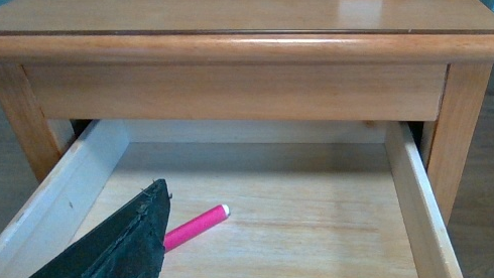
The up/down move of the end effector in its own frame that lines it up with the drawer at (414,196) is 19 cm down.
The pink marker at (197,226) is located 33 cm from the end effector's fingertips.
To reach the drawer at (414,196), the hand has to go right.
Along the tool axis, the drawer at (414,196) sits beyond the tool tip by 20 cm.
